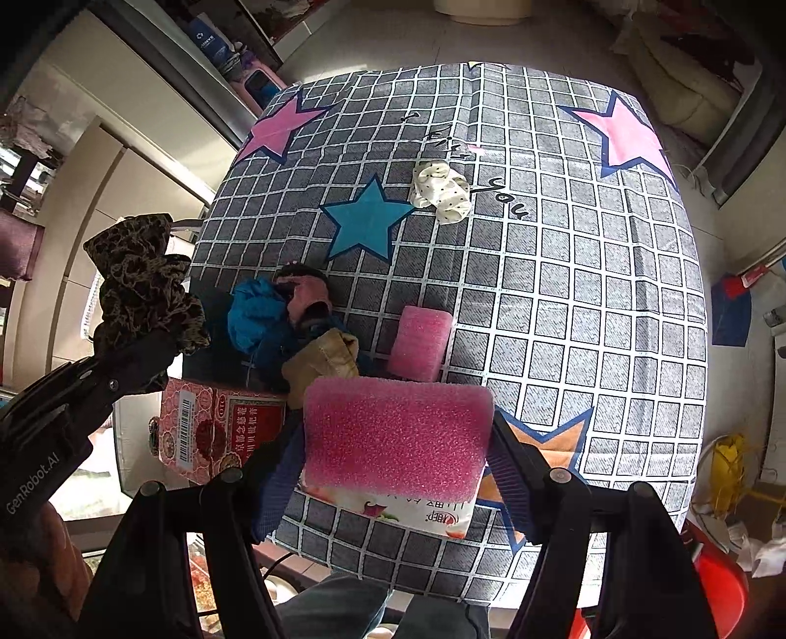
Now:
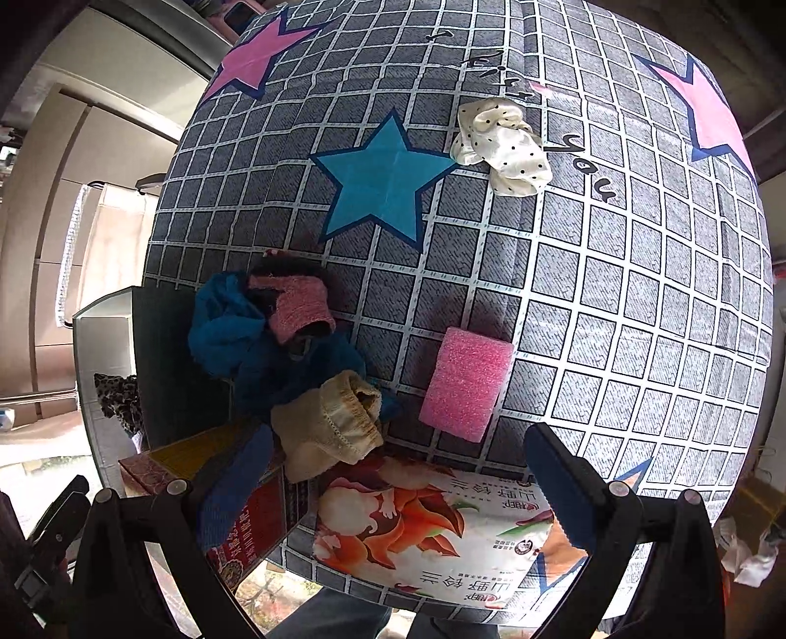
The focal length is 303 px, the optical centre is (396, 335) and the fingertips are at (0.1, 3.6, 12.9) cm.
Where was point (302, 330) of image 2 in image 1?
[309, 310]
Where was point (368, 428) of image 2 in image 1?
[347, 358]
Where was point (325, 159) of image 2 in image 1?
[330, 208]
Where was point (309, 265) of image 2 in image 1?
[317, 273]
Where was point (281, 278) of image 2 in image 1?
[298, 277]
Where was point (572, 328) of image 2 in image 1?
[497, 305]
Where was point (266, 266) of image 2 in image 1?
[288, 271]
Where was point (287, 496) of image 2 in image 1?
[286, 418]
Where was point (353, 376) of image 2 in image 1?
[340, 332]
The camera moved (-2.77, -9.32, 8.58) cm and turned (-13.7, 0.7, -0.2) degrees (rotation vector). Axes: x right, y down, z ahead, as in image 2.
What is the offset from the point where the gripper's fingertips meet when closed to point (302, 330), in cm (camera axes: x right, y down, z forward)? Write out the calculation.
Match in image 1: (309, 310)
Lens distortion: small
Corrected for the turn = (309, 310) rotated by (13.7, -0.7, 0.2) degrees = (301, 234)
Disparity in y = 234 - 330 = -96 px
Pixels from centre = 234 - 335 = -101 px
Depth = (focal length * move down - pixels from centre * move ahead) / disparity = (303 * (-9.32) - (-101) * 8.58) / (-96) = (-2823.96 - (-866.58)) / (-96) = -1957.38 / (-96) = 20.4 cm
Right of the camera ~ -6.5 cm
Down from the camera ~ -0.4 cm
From the fingertips = (right, down, depth) - fingertips = (-6.5, -0.4, 20.4) - (0.1, 3.6, 12.9) = (-6.6, -4.0, 7.5) cm
Would closing now pinch that exact spot? no
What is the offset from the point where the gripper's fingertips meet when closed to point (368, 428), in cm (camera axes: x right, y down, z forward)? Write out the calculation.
Match in image 1: (347, 358)
Lens distortion: small
Corrected for the turn = (347, 358) rotated by (13.7, -0.7, 0.2) degrees = (343, 285)
Disparity in y = 285 - 428 = -143 px
Pixels from centre = 285 - 335 = -50 px
Depth = (focal length * move down - pixels from centre * move ahead) / disparity = (303 * (-9.32) - (-50) * 8.58) / (-143) = (-2823.96 - (-429)) / (-143) = -2394.96 / (-143) = 16.7 cm
Right of the camera ~ -1.6 cm
Down from the camera ~ 5.3 cm
From the fingertips = (right, down, depth) - fingertips = (-1.6, 5.3, 16.7) - (0.1, 3.6, 12.9) = (-1.7, 1.7, 3.8) cm
Would closing now pinch that exact spot? no
